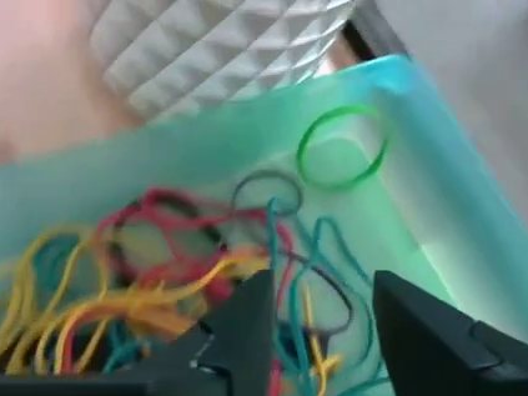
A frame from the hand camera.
After spinning the image a half circle, would the mint-green bin seen at (431, 225) lie left or right of centre?
Answer: left
Would it be wrong to say the part of the mint-green bin seen at (431, 225) is in the left half of the picture?
Answer: yes
